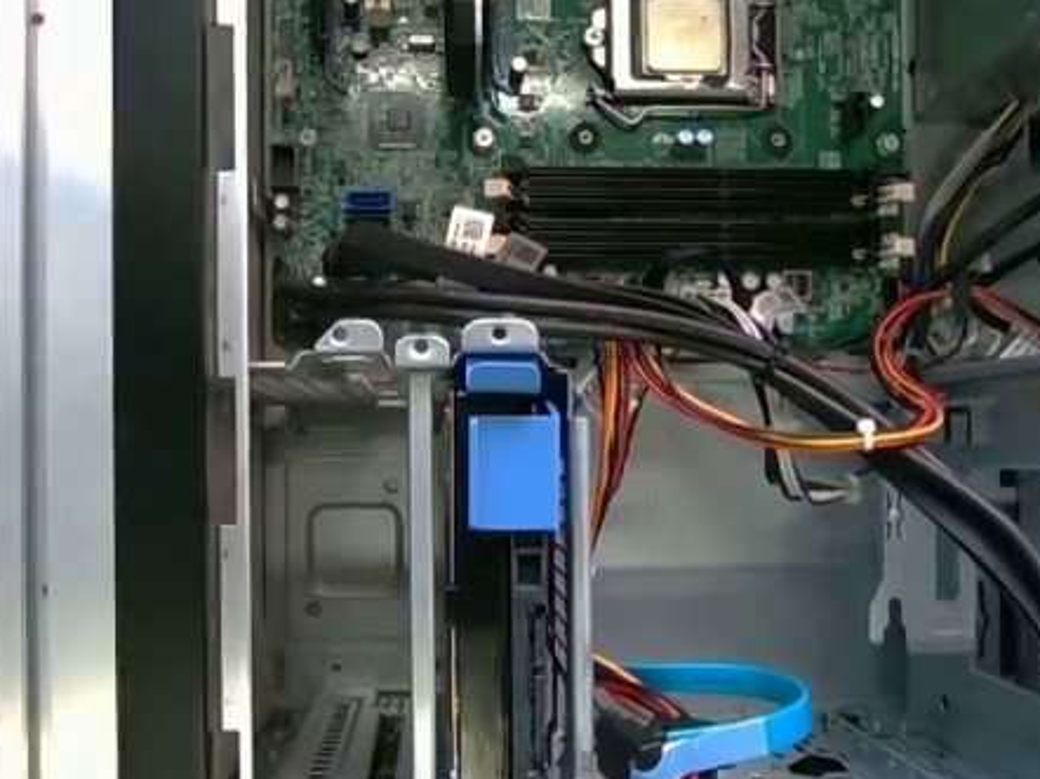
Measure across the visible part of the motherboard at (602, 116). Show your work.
Real size ≈ 24.4 cm
Edge pixels: (271, 116), (902, 116)
Apparent size = 902 - 271 = 631 px
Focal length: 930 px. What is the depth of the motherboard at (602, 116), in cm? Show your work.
Distance = focal length · real size / apparent size = 930 · 24.4 / 631 = 36.0 cm
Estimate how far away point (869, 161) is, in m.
0.36
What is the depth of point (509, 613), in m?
0.22
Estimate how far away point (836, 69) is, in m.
0.36
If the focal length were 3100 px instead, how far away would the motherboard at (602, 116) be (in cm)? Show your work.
Distance = focal length · real size / apparent size = 3100 · 24.4 / 631 = 119.9 cm
